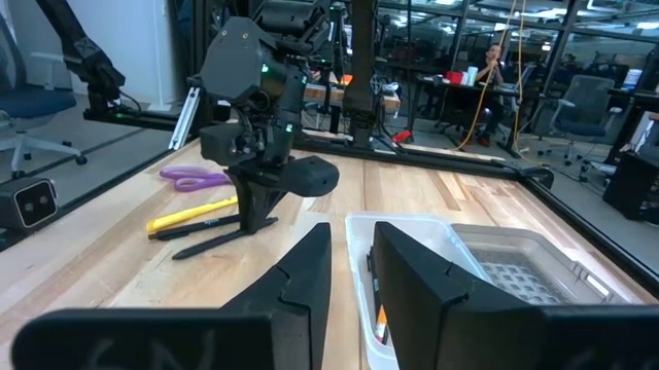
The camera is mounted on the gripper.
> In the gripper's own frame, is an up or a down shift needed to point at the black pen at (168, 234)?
Move down.
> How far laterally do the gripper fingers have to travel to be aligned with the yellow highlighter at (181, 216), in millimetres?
199 mm left.
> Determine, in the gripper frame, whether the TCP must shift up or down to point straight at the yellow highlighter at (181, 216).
Move the gripper down.
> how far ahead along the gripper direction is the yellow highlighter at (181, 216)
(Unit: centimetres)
About 29.0 cm.
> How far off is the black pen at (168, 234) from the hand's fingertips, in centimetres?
The black pen at (168, 234) is 34.5 cm away.
